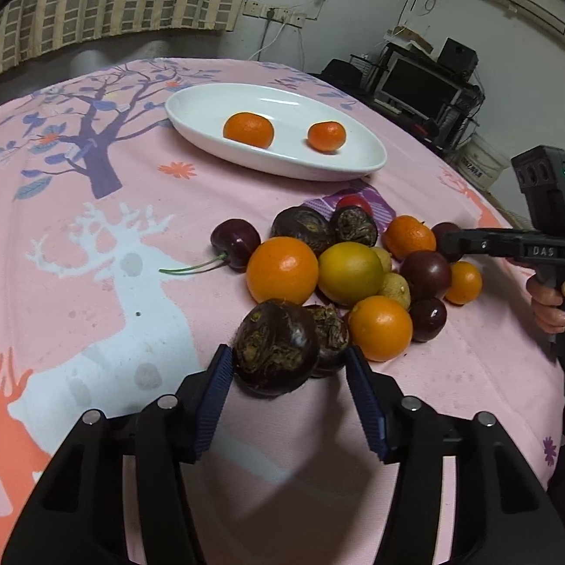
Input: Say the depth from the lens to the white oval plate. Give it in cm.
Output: 25.7
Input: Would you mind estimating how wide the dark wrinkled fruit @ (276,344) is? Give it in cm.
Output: 3.5
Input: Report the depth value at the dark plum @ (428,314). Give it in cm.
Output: 14.7
